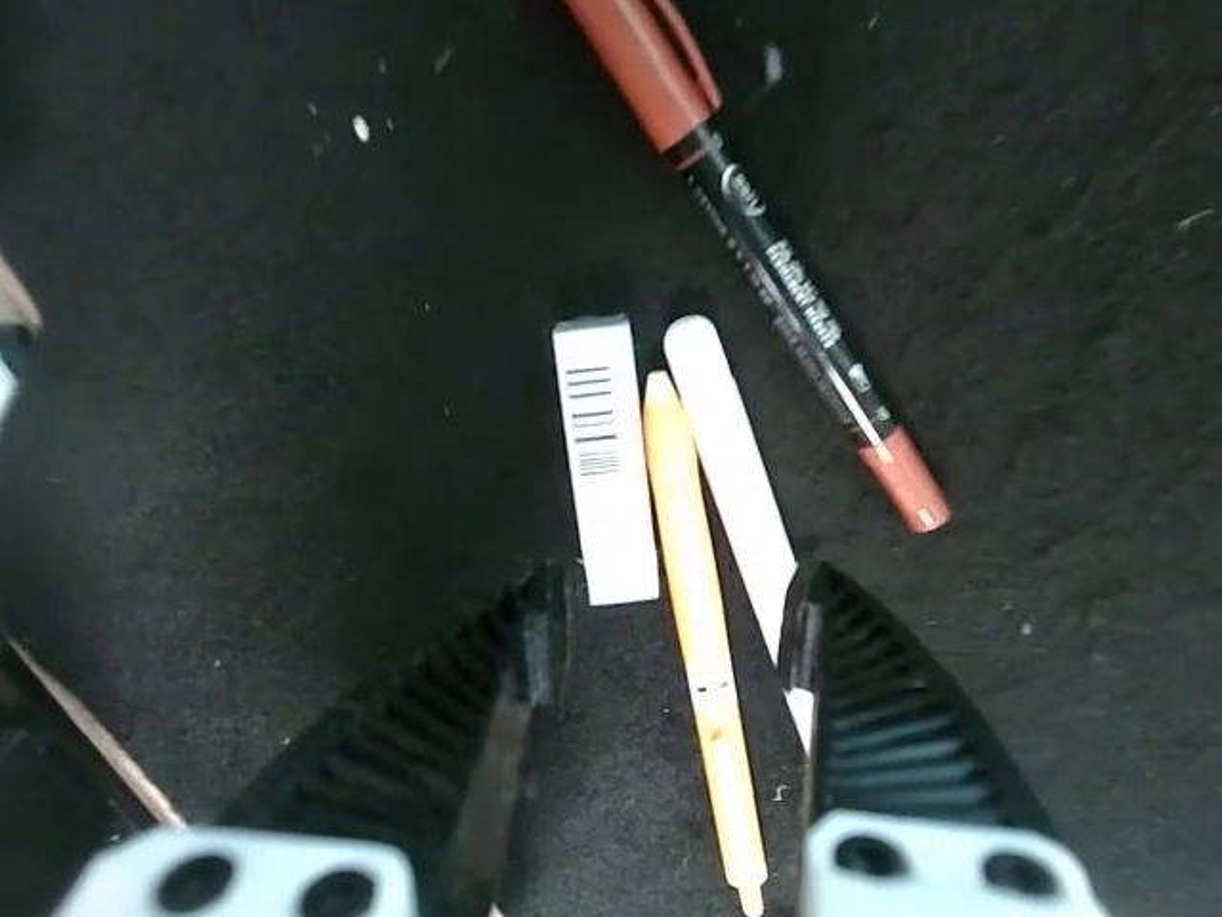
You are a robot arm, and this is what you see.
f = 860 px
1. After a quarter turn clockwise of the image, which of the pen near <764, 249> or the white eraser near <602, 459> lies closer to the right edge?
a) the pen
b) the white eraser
a) the pen
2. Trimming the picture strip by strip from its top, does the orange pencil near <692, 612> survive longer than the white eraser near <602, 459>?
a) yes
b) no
a) yes
